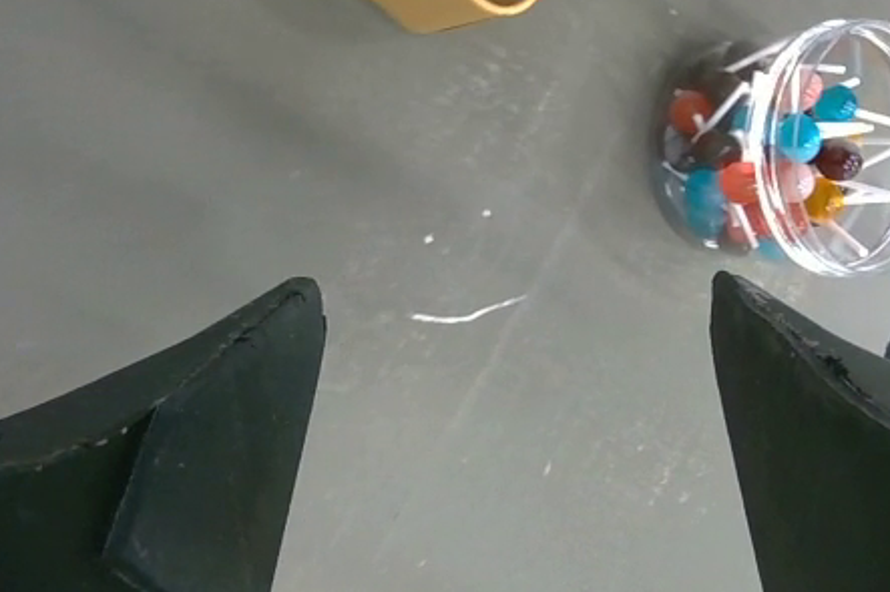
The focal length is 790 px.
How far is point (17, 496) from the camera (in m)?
0.060
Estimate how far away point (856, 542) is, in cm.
8.5
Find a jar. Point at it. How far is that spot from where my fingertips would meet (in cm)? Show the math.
Where the fingertips would meet: at (513, 297), depth ≈ 14.9 cm
Jar: at (804, 149), depth ≈ 24.9 cm
Forward = object depth - fingertip depth = 24.9 - 14.9 = 10.0 cm
Right of the fingertips ≈ 9.3 cm
Down from the fingertips ≈ -3.4 cm
Total distance = √(forward² + right² + down²) = √(10.0² + 9.3² + (-3.4)²) = 14.1 cm
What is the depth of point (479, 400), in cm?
25.4
